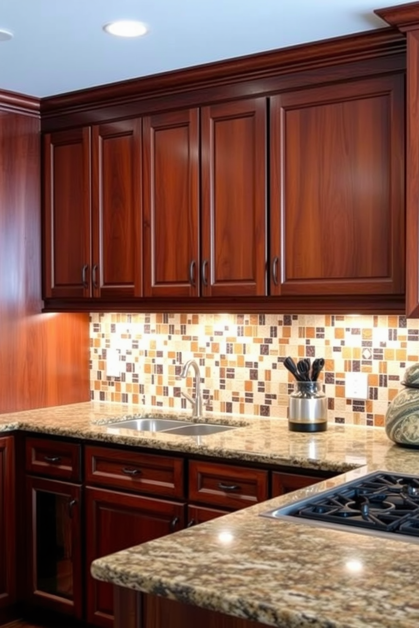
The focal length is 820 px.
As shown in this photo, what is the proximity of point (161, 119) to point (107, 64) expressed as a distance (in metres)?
0.36

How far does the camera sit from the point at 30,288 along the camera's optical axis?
403 centimetres

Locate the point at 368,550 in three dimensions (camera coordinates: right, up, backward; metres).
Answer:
(0.33, -0.49, -1.68)

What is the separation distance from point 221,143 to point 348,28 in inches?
28.6

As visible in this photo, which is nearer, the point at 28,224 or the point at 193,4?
the point at 193,4

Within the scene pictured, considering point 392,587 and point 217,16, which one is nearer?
point 392,587

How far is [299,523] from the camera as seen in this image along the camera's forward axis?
190cm

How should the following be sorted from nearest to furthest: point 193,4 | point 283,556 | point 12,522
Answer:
point 283,556 < point 193,4 < point 12,522

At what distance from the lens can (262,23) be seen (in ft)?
9.54

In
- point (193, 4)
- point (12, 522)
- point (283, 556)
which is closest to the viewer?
point (283, 556)

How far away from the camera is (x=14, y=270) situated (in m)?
3.95

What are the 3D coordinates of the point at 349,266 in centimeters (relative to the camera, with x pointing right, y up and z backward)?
(53, 18, -313)

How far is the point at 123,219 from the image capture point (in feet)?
12.5

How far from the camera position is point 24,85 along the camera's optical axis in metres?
3.72

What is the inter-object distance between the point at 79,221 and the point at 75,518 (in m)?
1.41

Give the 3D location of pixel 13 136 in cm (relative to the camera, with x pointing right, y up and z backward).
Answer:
(-94, 85, -393)

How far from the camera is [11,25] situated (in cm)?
290

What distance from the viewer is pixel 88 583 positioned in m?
3.38

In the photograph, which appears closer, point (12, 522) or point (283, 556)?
point (283, 556)

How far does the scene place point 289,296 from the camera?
10.9 feet

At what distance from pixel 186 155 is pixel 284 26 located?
31.5 inches

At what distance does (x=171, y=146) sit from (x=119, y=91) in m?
0.38

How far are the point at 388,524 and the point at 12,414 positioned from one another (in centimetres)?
241
